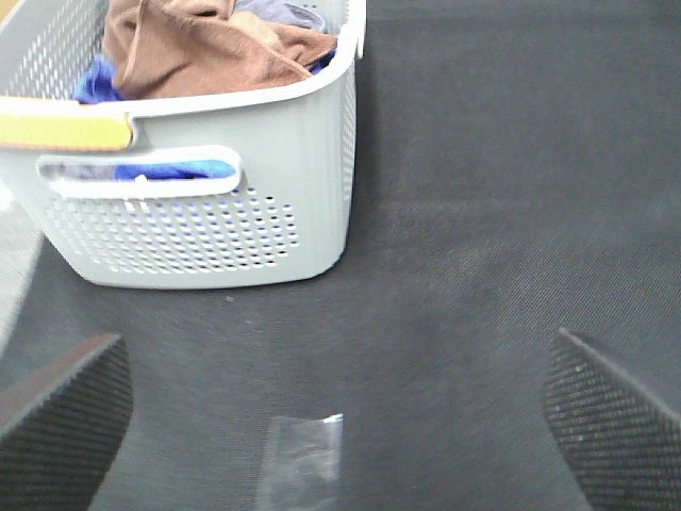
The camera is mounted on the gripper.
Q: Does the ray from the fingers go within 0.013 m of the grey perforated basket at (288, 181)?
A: no
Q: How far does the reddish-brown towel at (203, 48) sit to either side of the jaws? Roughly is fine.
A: 0.11 m left
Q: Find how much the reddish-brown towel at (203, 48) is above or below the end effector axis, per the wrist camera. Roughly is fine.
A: 0.06 m up
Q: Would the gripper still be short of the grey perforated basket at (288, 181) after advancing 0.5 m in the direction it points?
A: no
